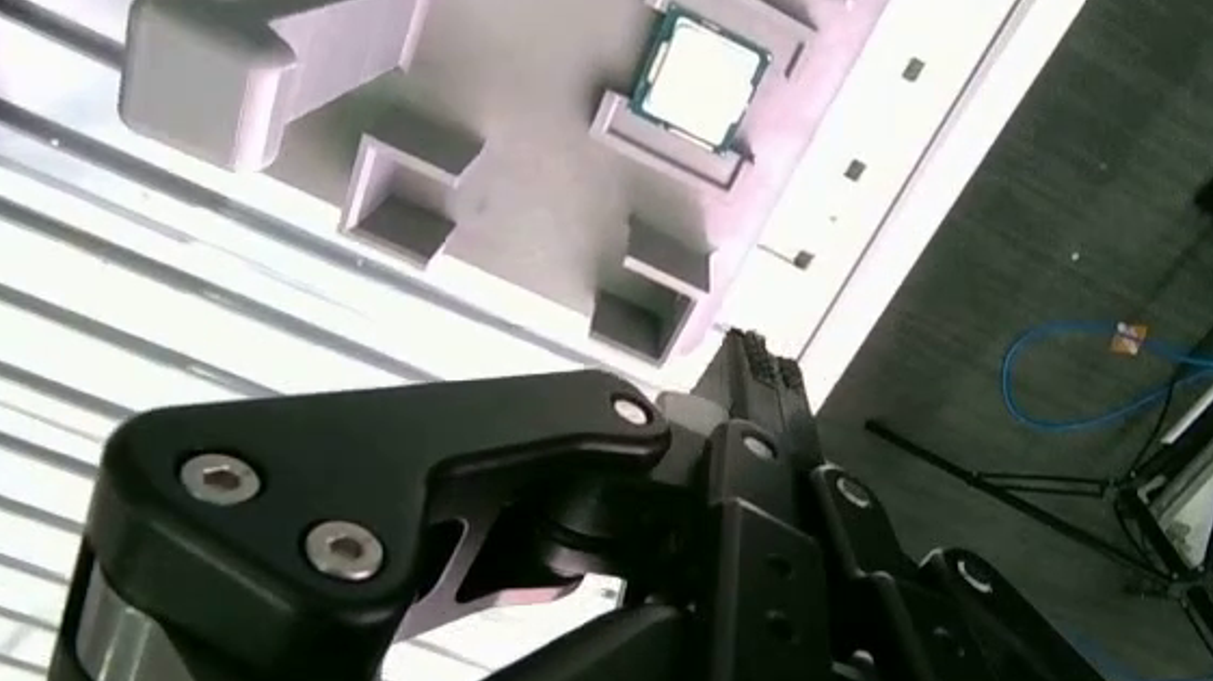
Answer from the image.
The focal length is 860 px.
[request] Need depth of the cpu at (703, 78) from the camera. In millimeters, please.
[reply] Approximately 289 mm
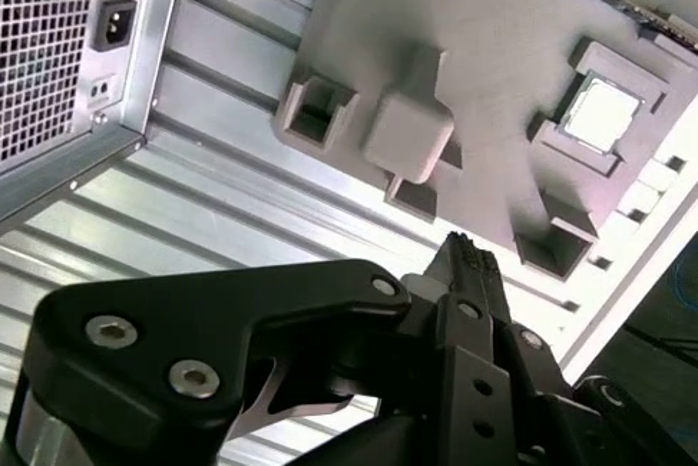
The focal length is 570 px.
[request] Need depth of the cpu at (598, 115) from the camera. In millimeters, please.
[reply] Approximately 325 mm
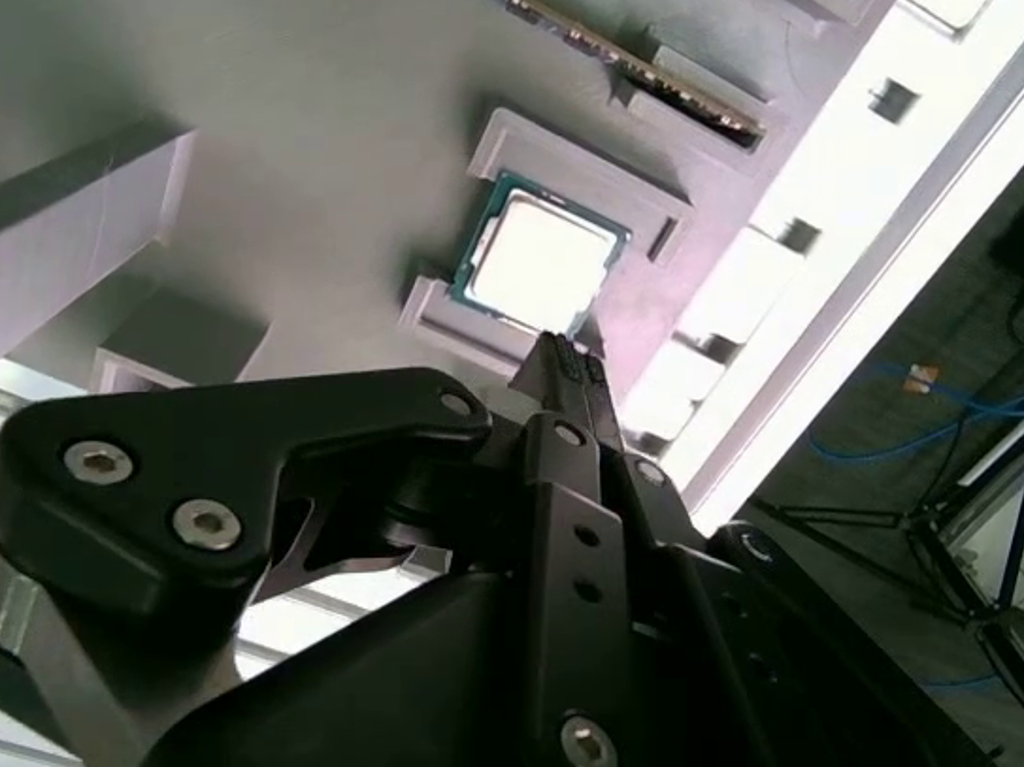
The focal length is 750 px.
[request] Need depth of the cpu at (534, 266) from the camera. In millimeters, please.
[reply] Approximately 196 mm
